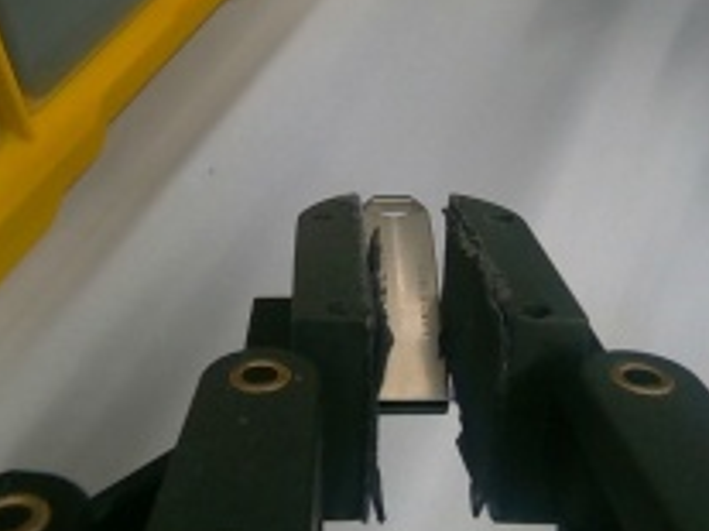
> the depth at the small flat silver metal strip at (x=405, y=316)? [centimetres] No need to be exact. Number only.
10
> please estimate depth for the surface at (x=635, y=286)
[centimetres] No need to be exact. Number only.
24
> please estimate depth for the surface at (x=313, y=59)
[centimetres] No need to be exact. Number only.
26
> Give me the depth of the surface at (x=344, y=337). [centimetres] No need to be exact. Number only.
8
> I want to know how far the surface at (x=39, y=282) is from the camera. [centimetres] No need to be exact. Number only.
21
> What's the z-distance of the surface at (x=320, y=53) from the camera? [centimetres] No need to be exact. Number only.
26
